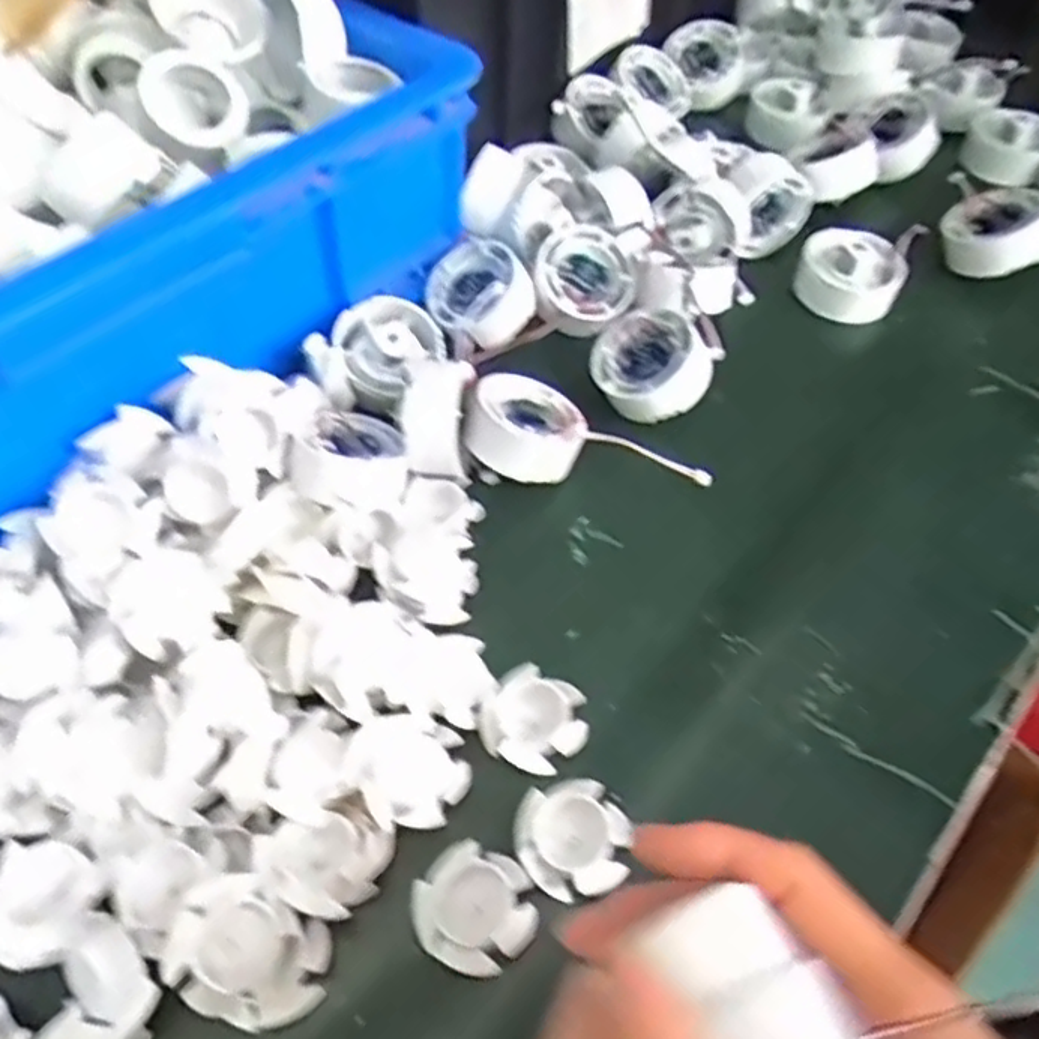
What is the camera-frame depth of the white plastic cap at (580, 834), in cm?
31.8
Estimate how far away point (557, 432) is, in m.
0.39
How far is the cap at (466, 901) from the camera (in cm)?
30.7
